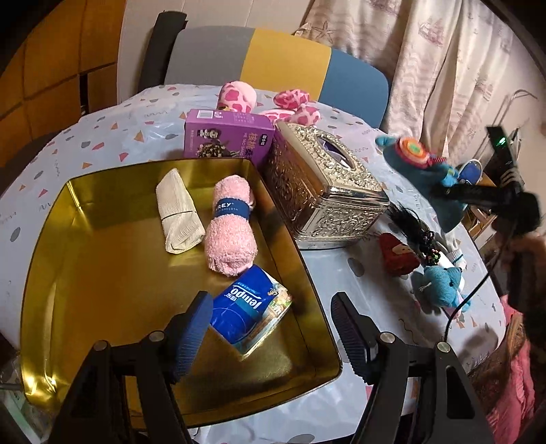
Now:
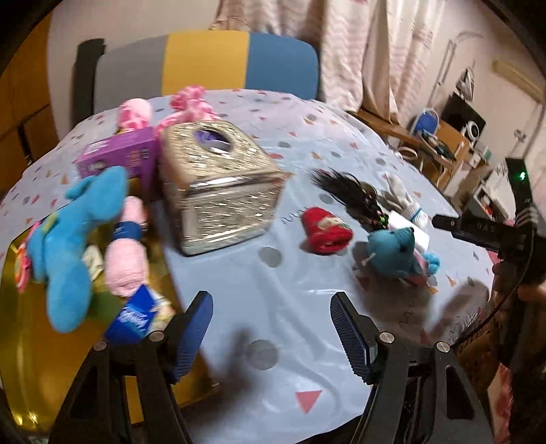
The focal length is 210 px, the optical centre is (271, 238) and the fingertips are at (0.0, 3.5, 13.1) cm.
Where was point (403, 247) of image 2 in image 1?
[452, 283]
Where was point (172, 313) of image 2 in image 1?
[289, 299]
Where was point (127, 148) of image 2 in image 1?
[247, 128]
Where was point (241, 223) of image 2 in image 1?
[346, 232]
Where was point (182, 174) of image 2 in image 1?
[321, 175]
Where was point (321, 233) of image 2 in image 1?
[395, 257]
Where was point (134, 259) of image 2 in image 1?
[248, 238]
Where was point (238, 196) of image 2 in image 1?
[358, 209]
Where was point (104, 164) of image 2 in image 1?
[216, 134]
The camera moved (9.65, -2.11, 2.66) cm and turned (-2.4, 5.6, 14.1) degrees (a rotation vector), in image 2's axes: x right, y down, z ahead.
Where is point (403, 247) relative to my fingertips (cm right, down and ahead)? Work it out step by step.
Match in image 1: (452, 283)
Lens distortion: too large to triangulate
Estimated depth ≈ 23.5 cm
Right of the camera ≈ 17.3 cm
Down from the camera ≈ 1.2 cm
Offset = (right, down, depth) - fingertips = (17.3, 1.2, 23.5) - (0.0, 3.5, 13.1) = (17.3, -2.3, 10.4) cm
Between the fingers? no
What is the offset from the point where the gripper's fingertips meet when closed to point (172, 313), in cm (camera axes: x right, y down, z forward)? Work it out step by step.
Match in image 1: (289, 299)
Lens distortion: too large to triangulate
Estimated depth ≈ 16.0 cm
Right of the camera ≈ -8.6 cm
Down from the camera ≈ 6.5 cm
Offset = (right, down, depth) - fingertips = (-8.6, 6.5, 16.0) - (0.0, 3.5, 13.1) = (-8.6, 3.0, 2.9) cm
Between the fingers? no
